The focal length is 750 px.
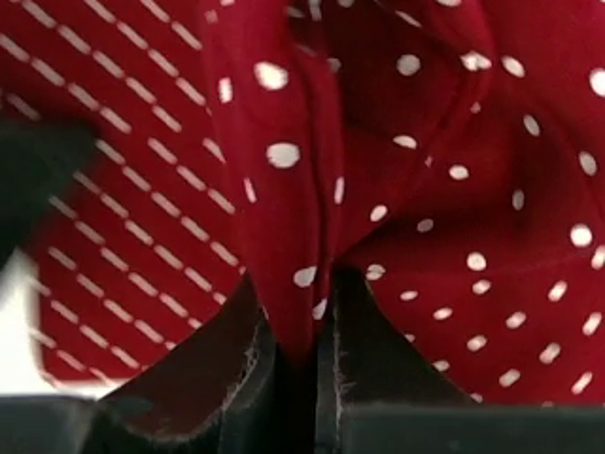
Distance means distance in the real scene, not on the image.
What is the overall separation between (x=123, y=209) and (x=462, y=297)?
114mm

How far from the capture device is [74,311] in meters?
0.257

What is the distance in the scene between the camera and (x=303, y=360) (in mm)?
101

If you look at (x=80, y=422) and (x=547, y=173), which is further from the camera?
(x=547, y=173)

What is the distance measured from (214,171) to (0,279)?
0.069m

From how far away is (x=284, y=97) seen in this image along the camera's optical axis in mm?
109

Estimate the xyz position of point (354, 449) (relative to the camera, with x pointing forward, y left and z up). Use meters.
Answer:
(0.034, -0.002, -0.010)

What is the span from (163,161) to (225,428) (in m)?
0.177

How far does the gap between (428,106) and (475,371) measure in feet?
0.272

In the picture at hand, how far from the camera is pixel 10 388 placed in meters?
0.296

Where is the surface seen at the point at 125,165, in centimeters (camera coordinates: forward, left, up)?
(23.6, 5.5, 2.0)

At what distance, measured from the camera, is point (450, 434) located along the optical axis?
34mm

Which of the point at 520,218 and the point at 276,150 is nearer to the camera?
the point at 276,150

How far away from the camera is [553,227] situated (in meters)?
0.166

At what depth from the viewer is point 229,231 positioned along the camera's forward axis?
24.4 cm

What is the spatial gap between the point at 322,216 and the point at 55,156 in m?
0.128

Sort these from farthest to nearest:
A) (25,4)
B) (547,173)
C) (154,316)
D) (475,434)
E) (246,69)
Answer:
(154,316)
(25,4)
(547,173)
(246,69)
(475,434)

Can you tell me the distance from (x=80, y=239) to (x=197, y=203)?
0.133 feet

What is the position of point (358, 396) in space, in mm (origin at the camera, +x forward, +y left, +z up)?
(78, -6, -17)

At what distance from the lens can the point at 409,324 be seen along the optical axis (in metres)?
0.185

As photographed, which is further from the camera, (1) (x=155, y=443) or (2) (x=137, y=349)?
(2) (x=137, y=349)

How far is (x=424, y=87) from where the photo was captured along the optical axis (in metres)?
0.146

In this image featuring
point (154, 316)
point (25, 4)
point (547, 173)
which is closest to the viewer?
point (547, 173)
